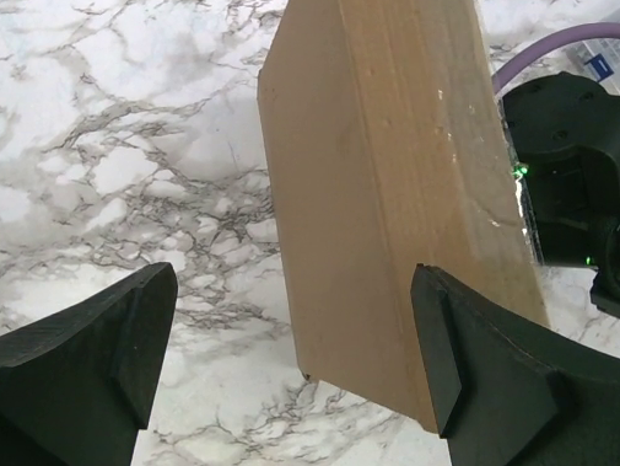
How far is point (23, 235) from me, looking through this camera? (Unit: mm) 423 mm
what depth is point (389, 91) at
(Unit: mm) 176 mm
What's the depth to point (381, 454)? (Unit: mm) 441 mm
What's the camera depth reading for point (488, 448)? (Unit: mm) 90 mm
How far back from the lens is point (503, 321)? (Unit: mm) 97 mm
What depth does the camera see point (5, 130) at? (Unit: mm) 433 mm
